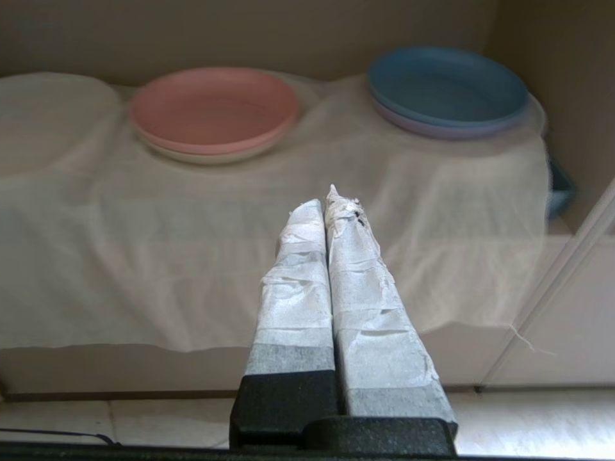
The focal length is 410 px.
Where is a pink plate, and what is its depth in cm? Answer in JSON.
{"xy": [214, 109], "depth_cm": 50.3}
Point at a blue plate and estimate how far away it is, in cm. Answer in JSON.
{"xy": [448, 87], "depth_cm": 53.2}
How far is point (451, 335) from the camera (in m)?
0.59
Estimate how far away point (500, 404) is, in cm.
71.9
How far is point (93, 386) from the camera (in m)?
0.67
